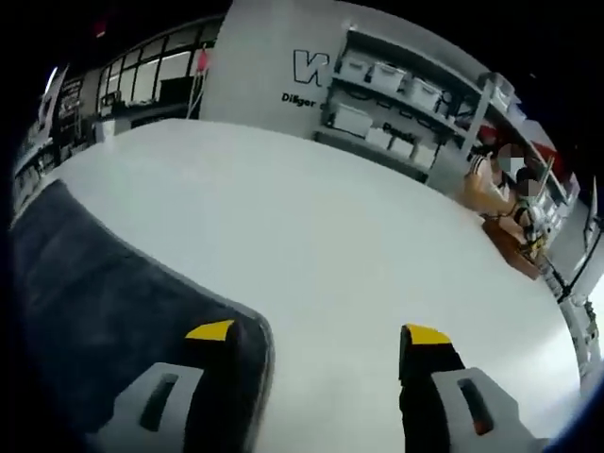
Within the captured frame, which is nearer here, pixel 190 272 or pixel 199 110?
pixel 190 272

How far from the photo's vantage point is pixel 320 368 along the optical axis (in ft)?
0.451

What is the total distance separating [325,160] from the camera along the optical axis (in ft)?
1.920

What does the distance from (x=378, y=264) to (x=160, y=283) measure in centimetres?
26.2

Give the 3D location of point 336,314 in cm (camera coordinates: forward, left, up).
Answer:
(18.4, -2.3, -7.8)

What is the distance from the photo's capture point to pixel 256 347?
0.436 ft

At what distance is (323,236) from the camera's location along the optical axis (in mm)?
279

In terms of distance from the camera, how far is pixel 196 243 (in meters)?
0.202

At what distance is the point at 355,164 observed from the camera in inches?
25.84

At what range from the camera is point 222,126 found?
0.702m

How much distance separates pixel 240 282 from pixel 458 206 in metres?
0.969

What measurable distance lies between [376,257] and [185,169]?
393mm

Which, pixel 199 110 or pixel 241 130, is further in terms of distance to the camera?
pixel 199 110

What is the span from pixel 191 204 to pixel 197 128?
1.976 feet

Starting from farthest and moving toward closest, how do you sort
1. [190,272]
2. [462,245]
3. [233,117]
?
[233,117]
[462,245]
[190,272]

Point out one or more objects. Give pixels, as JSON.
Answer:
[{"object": "seated person", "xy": [505, 184]}]

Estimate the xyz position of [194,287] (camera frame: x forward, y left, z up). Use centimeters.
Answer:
(15.7, 10.9, -4.8)

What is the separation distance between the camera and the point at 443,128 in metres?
1.865
